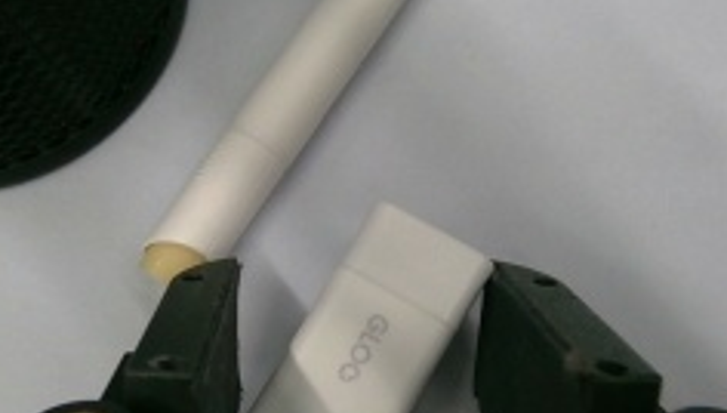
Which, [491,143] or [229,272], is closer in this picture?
[229,272]

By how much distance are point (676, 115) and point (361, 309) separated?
0.070 m

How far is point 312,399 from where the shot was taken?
0.090 metres

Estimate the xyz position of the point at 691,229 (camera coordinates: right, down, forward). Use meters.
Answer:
(0.055, 0.004, 0.119)

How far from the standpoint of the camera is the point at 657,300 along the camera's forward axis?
0.115m

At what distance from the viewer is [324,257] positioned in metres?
0.117

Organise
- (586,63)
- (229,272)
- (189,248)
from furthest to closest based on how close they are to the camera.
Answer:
1. (586,63)
2. (189,248)
3. (229,272)

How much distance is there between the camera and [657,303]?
0.378ft

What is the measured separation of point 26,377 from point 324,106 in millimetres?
70

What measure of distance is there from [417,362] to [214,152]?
0.161 feet

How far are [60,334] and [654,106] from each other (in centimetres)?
11.3

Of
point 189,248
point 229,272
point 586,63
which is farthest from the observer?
point 586,63

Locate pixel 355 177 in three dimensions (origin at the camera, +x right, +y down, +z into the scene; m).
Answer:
(-0.002, -0.005, 0.121)

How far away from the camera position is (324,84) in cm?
11.7

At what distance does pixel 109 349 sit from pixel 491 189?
2.85 inches

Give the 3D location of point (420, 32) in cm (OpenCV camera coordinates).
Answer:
(1.0, -3.2, 13.0)

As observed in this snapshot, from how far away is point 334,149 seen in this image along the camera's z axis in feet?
0.402

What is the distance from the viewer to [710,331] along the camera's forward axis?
0.374ft

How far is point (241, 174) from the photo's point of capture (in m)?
0.110

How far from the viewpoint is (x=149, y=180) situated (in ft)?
0.396

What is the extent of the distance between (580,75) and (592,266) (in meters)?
0.035

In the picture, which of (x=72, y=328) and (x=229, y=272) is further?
(x=72, y=328)
